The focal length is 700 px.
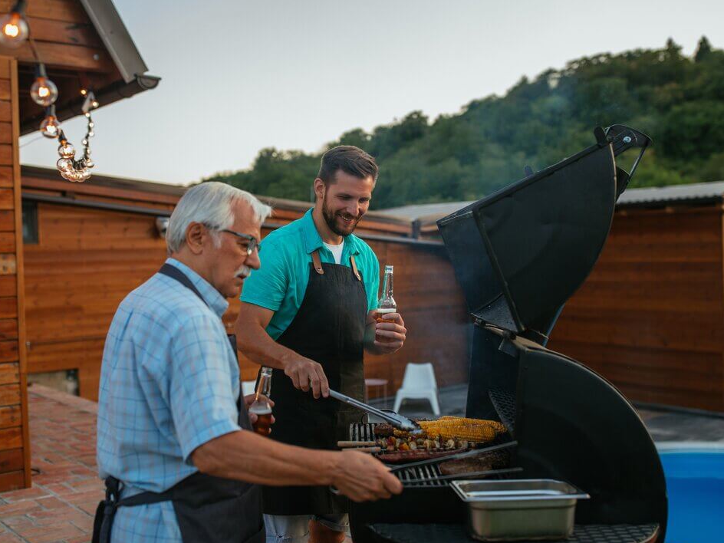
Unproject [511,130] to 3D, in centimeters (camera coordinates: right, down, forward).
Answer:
(619, -585, 2951)

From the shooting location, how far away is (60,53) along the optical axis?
517 cm

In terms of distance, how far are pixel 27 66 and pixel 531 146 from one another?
24.8 meters

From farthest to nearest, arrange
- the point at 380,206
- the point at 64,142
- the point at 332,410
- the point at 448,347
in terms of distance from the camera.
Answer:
the point at 380,206, the point at 448,347, the point at 64,142, the point at 332,410

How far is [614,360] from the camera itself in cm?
1156

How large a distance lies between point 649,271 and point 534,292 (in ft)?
31.6

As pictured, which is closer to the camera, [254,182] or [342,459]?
[342,459]

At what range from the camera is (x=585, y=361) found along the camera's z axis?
1210 cm

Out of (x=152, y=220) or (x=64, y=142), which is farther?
(x=152, y=220)

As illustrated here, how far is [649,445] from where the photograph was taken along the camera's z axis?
6.81 ft

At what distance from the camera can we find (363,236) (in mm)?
12028

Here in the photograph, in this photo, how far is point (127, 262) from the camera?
1022cm

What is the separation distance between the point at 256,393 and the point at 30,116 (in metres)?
7.33

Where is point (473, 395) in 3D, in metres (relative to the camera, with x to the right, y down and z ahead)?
(0.46, 0.51, 2.92)

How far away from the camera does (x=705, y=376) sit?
34.0ft

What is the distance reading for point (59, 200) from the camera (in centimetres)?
934

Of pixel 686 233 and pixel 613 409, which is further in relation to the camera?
pixel 686 233

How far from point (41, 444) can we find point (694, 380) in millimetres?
8845

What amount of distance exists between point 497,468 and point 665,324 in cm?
964

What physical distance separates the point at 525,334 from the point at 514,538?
79 centimetres

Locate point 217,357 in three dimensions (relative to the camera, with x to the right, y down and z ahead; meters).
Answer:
(-0.34, 0.21, 1.67)

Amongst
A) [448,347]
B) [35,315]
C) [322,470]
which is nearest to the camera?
[322,470]

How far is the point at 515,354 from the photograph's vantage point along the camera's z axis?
7.03ft
